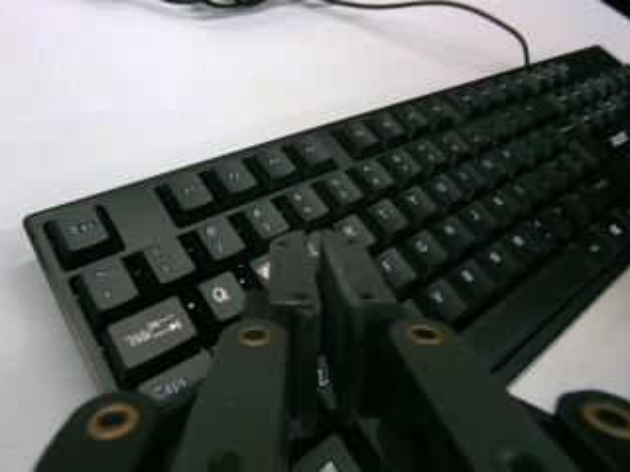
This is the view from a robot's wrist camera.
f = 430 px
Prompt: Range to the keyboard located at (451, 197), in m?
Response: 0.192 m

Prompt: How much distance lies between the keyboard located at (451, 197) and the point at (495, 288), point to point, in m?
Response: 0.043 m

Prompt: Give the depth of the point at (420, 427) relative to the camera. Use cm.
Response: 5.9 cm

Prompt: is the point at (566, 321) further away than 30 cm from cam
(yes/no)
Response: no

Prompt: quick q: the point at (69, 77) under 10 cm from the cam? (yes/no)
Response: no

